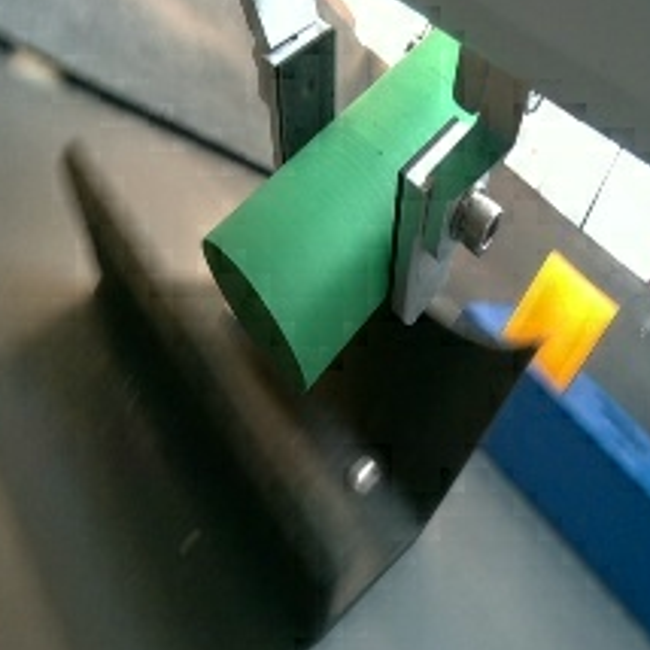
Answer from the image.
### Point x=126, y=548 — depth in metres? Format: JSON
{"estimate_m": 0.112}

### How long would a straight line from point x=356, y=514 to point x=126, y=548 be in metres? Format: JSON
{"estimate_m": 0.077}

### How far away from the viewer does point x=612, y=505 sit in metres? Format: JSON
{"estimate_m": 0.267}

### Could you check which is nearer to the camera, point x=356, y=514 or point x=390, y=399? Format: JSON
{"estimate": "point x=356, y=514"}

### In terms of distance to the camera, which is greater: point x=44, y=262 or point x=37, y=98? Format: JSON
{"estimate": "point x=37, y=98"}

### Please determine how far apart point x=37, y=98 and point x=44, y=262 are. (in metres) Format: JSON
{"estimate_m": 0.132}

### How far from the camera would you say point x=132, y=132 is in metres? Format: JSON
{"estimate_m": 0.311}

